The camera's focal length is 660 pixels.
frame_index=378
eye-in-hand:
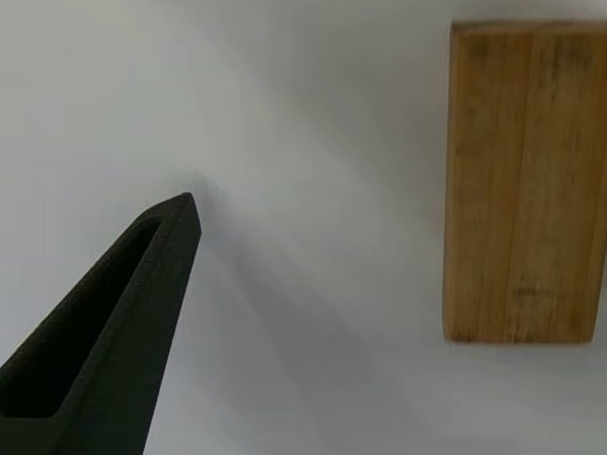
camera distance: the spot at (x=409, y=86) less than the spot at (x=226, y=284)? yes
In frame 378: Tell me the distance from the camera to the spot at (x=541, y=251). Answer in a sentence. The depth is 4.9 in.
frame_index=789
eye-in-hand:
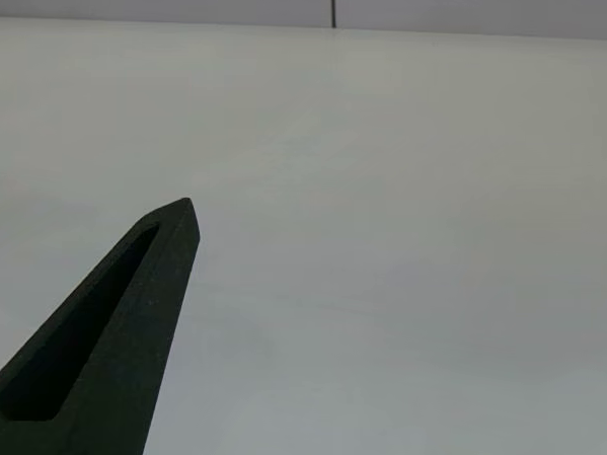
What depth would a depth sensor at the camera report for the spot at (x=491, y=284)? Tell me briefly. Depth: 14.0 in.
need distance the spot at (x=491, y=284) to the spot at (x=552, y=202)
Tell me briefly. About 3.8 in apart.
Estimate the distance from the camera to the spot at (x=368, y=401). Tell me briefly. About 11.8 in from the camera.
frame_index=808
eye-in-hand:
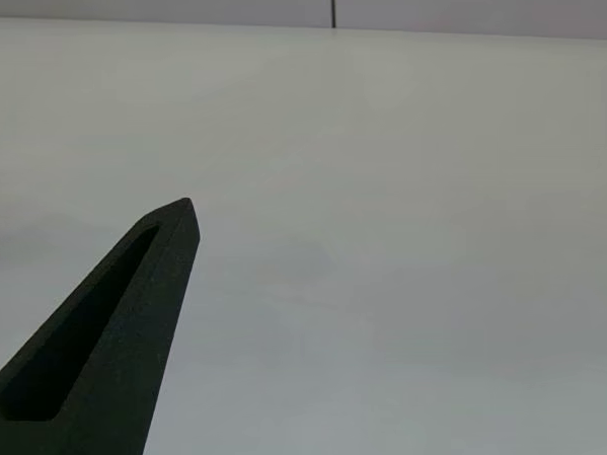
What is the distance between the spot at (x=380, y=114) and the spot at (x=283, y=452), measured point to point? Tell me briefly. 12.3 in
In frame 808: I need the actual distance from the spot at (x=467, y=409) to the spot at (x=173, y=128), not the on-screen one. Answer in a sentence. That's roughly 12.9 in.
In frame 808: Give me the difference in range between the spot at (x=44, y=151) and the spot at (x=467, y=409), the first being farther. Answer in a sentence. The spot at (x=44, y=151) sits 8.4 in further back.
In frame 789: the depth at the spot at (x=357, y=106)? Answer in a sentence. It's about 21.0 in away.
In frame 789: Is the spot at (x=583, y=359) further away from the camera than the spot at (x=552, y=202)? no
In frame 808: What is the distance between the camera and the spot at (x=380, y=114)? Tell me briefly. Maybe 20.5 in.
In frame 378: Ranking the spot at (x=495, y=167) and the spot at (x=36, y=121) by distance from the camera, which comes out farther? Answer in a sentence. The spot at (x=36, y=121) is the more distant one.
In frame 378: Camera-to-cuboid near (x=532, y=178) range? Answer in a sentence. It's roughly 4.6 in from the lens.
